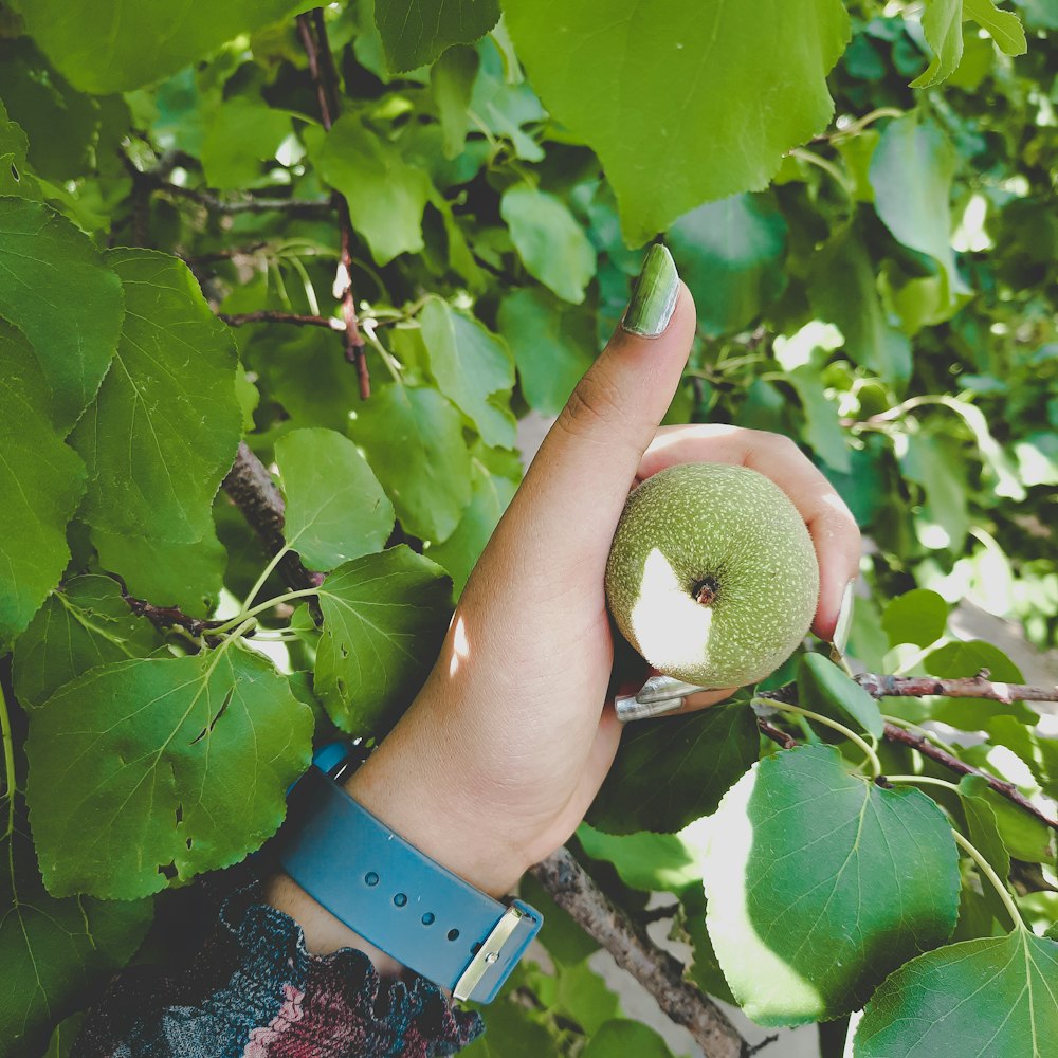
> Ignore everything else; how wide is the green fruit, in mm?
47 millimetres
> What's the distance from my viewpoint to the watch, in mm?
241 millimetres
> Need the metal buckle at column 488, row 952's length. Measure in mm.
23 millimetres
